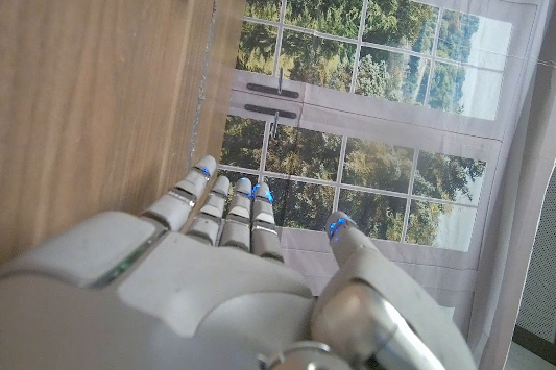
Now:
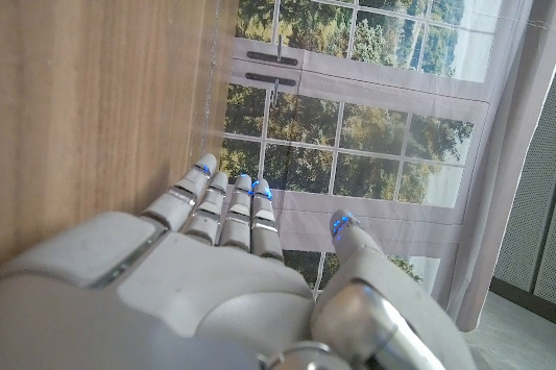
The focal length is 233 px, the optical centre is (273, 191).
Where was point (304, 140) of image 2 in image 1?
[304, 174]
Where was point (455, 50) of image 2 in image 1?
[463, 87]
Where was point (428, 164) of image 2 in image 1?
[437, 203]
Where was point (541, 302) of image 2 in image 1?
out of view
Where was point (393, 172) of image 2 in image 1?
[400, 211]
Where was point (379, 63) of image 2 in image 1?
[383, 97]
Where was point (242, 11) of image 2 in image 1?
[243, 44]
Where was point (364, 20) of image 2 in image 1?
[368, 55]
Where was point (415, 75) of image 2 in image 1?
[422, 111]
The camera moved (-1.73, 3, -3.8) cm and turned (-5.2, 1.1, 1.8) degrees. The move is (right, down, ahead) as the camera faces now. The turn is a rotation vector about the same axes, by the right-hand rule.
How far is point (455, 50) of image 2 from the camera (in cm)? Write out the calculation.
Match in image 1: (463, 87)
Lens distortion: small, but non-square pixels can throw off triangulation
Estimated depth ~ 62.0 cm
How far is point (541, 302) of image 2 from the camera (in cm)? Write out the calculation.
Match in image 1: out of view, so can't triangulate
Estimated depth ~ 109.3 cm
